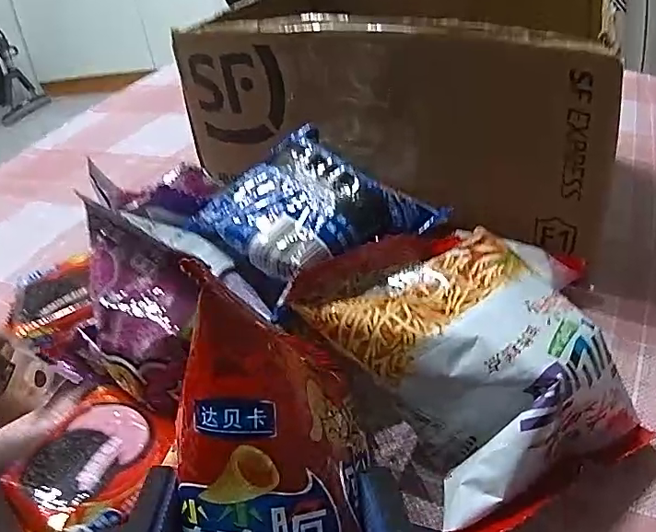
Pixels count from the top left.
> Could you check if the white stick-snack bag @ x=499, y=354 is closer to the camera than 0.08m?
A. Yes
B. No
B
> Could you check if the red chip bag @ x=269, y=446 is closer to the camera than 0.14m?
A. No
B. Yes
B
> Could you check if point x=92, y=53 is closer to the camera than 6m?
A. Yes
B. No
A
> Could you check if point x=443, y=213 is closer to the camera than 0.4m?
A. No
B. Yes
B
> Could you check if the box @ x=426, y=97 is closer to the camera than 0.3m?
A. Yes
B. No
A
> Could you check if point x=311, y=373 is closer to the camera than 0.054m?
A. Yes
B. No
B
